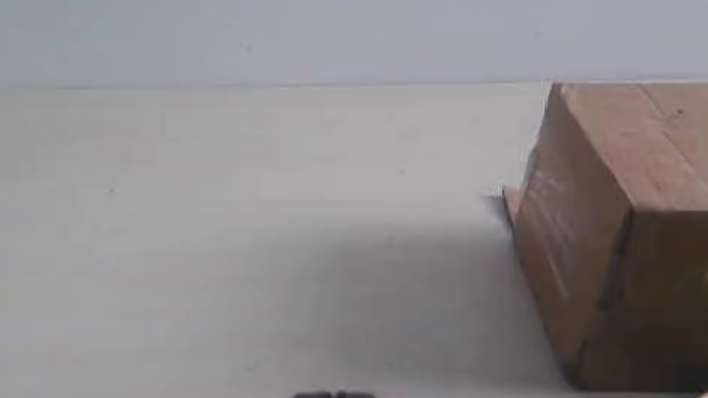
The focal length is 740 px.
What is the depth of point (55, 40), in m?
0.636
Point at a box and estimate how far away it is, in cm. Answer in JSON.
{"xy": [663, 211], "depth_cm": 30.8}
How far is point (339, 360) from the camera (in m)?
0.384
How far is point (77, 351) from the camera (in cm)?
38.8
